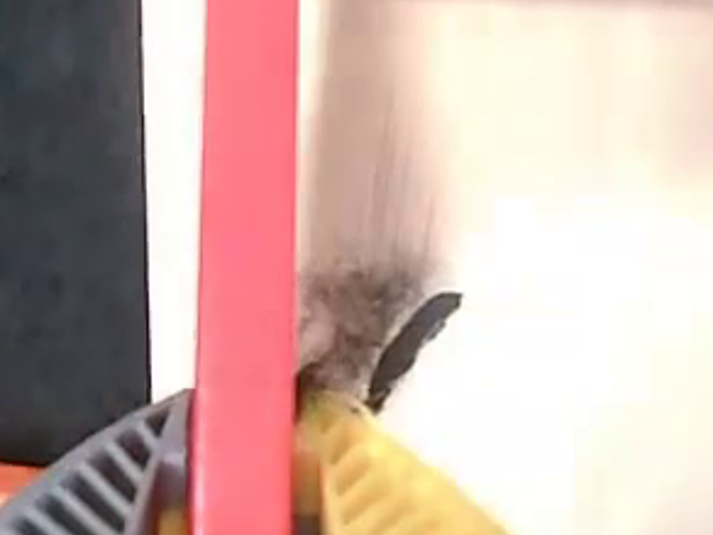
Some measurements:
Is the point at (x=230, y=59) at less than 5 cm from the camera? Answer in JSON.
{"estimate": false}
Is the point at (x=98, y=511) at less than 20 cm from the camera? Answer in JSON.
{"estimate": true}
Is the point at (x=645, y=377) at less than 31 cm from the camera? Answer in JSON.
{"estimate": true}
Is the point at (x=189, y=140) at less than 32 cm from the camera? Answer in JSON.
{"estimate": true}
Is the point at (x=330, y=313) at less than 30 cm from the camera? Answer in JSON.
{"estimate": true}
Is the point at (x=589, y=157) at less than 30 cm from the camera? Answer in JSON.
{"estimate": true}
